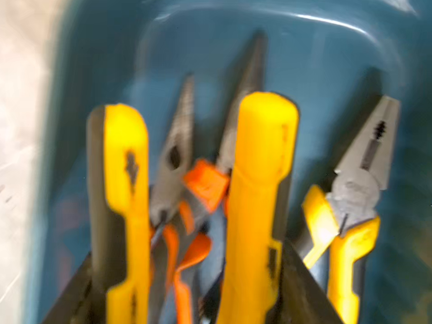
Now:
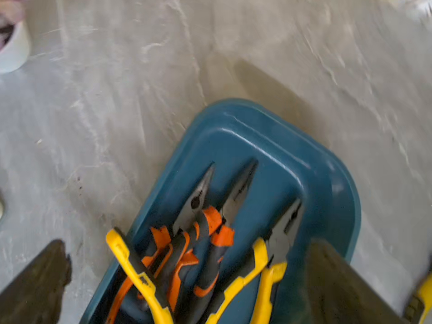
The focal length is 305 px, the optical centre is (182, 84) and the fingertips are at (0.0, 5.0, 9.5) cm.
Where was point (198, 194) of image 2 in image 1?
[176, 142]
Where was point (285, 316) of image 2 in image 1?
[397, 305]
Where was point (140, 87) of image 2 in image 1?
[12, 10]
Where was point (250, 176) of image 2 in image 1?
[262, 66]
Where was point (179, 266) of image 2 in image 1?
[176, 276]
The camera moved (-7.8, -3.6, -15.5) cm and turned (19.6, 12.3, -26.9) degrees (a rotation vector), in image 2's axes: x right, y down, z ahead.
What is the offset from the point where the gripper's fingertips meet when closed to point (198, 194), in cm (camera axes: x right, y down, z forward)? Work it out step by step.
In image 1: (176, 142)
Lens distortion: small
With the camera's turn undone = (176, 142) rotated by (-19.6, -12.3, 26.9) degrees = (48, 236)
Parallax in x = 48 - 198 = -150 px
Pixels from centre = 48 - 182 = -134 px
Depth = (focal length * move right - pixels from centre * move ahead) / parallax = (305 * (-7.8) - (-134) * (-15.5)) / (-150) = (-2379 - 2077) / (-150) = -4456 / (-150) = 29.7 cm
Right of the camera: about 1.5 cm
Down from the camera: about 10.0 cm
Offset = (right, down, depth) - fingertips = (1.5, 10.0, 29.7) - (0.0, 5.0, 9.5) = (1.5, 5.0, 20.2) cm
Would closing now pinch that exact spot? no
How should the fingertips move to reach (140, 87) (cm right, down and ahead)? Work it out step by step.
In image 1: (12, 10)
Lens distortion: small
With the camera's turn undone = (12, 10) rotated by (-19.6, -12.3, 26.9) degrees = (-34, 20)
Parallax in x = -34 - 140 = -174 px
Pixels from centre = -34 - 182 = -216 px
Depth = (focal length * move right - pixels from centre * move ahead) / parallax = (305 * (-7.8) - (-216) * (-15.5)) / (-174) = (-2379 - 3348) / (-174) = -5727 / (-174) = 32.9 cm
Right of the camera = (x - centre x) * depth / focal length = (140 - 182) * 32.9 / 305 = -4.5 cm
Down from the camera = (y - centre y) * depth / focal length = (87 - 84) * 32.9 / 305 = 0.3 cm
Offset = (right, down, depth) - fingertips = (-4.5, 0.3, 32.9) - (0.0, 5.0, 9.5) = (-4.5, -4.7, 23.4) cm
Would closing now pinch that exact spot? no
